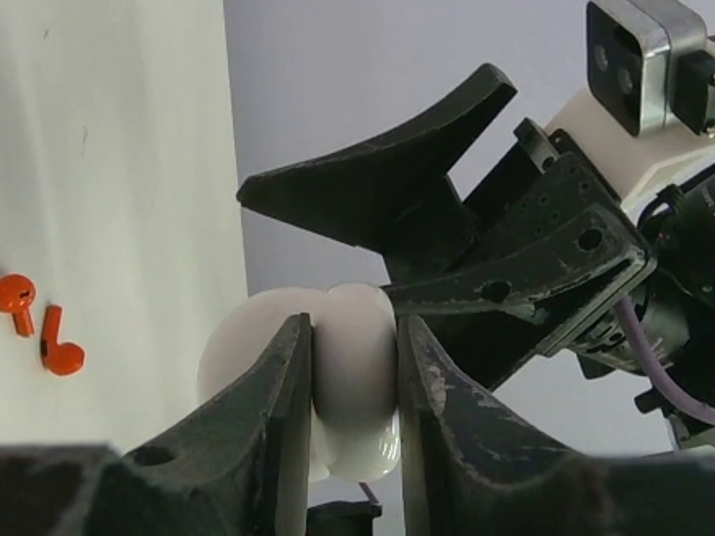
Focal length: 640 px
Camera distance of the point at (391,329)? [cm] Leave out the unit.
15.0

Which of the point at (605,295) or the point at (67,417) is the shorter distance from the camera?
point at (605,295)

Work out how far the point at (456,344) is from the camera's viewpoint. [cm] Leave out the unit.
22.4

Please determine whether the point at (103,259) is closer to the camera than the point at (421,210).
No

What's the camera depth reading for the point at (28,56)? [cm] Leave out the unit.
27.7

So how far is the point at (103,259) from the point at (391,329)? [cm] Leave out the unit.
25.4

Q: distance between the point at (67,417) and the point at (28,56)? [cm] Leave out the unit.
17.0

